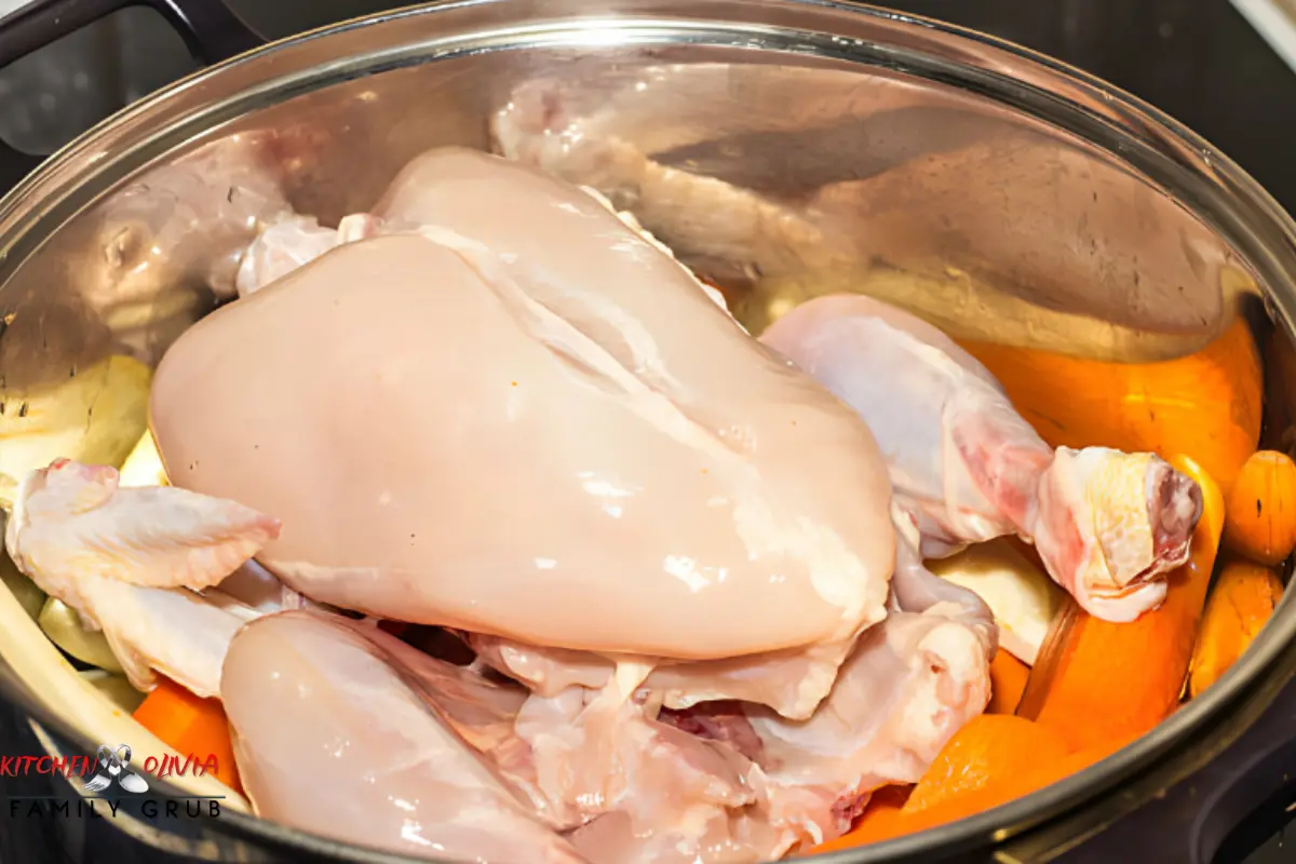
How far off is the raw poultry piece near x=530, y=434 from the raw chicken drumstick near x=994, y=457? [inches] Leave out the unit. 4.5
